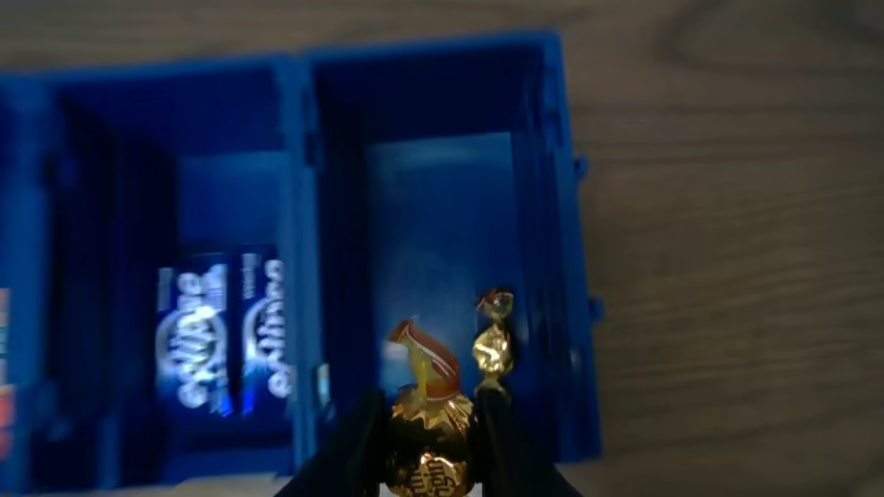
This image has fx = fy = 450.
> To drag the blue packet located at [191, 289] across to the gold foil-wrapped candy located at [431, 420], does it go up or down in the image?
down
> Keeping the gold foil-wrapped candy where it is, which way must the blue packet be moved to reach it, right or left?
right
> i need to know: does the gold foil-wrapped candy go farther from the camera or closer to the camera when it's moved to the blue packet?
farther
